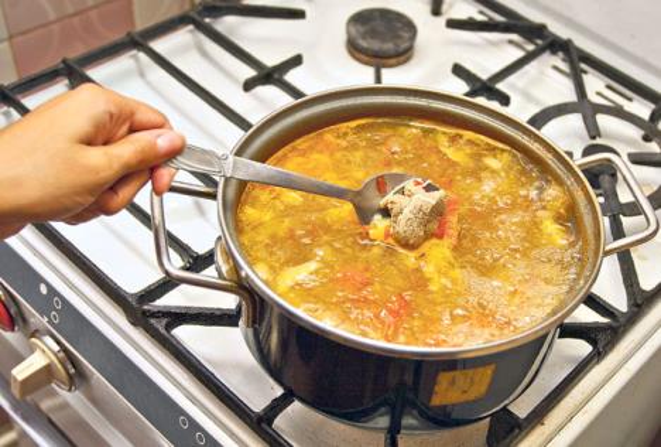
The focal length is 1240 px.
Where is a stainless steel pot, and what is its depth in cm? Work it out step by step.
Pixel: (380, 362)
Edges: (173, 277), (656, 231)
Size in pixels = sqrt((656 - 173)^2 + (277 - 231)^2) = 485 px
True size: about 29.7 cm
Depth = focal length * true size / size in pixels = 1240 * 29.7 / 485 = 75.9 cm
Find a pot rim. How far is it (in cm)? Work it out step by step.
Pixel: (415, 348)
Edges: (221, 224), (602, 255)
Size in pixels = sqrt((602 - 221)^2 + (255 - 224)^2) = 382 px
True size: about 22.1 cm
Depth = focal length * true size / size in pixels = 1240 * 22.1 / 382 = 71.7 cm
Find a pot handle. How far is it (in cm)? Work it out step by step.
Pixel: (189, 275)
Edges: (151, 191), (249, 327)
Size in pixels = sqrt((249 - 151)^2 + (327 - 191)^2) = 168 px
True size: about 10.2 cm
Depth = focal length * true size / size in pixels = 1240 * 10.2 / 168 = 75.3 cm
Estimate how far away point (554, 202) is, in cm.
85.2
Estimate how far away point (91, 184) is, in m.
0.76
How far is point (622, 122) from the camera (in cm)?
107.6
